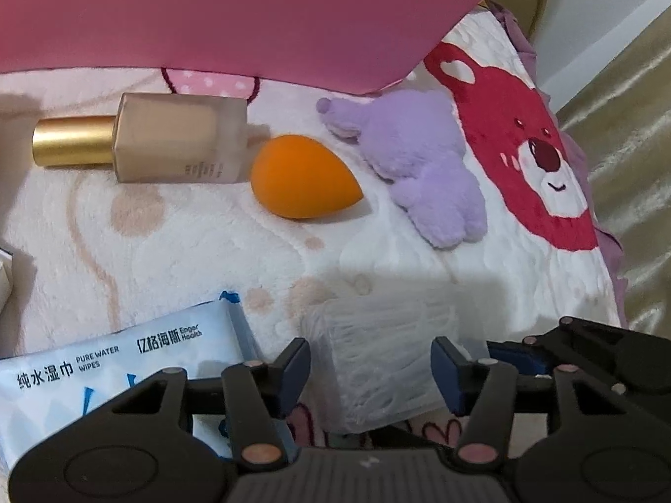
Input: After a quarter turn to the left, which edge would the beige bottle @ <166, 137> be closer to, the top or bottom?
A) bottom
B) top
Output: A
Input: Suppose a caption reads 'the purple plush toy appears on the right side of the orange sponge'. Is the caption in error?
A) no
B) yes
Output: A
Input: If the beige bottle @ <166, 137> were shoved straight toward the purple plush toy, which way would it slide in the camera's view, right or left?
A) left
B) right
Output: B
